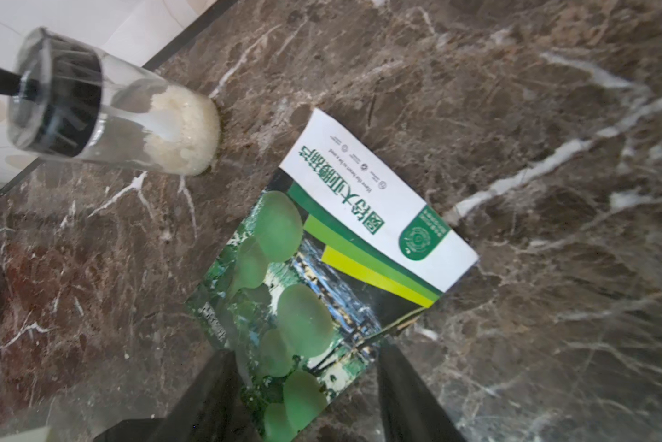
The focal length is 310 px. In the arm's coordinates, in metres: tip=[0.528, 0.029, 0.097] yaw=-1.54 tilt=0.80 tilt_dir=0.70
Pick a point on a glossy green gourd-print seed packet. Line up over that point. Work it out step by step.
Glossy green gourd-print seed packet: pixel (339, 256)
Going straight down, the gripper lands at: (389, 310)
Gap right in the picture ≈ -0.027 m
Gap up in the picture ≈ 0.025 m
Picture right, in the arm's axes = (cos(yaw), sin(yaw)) = (cos(-1.54), sin(-1.54)) = (0.031, -1.000)
Picture up, in the arm's axes = (-sin(yaw), cos(yaw)) = (1.000, 0.031)
Move = gap right · picture right + gap up · picture up = -0.027 · (0.031, -1.000) + 0.025 · (1.000, 0.031) = (0.024, 0.028) m
Target = tip + move = (0.528, 0.029) + (0.024, 0.028) = (0.552, 0.057) m
Distance to move = √(0.024² + 0.028²) = 0.037 m
Lined up to begin with (within 0.02 m)? 0.037 ≥ 0.02, so no
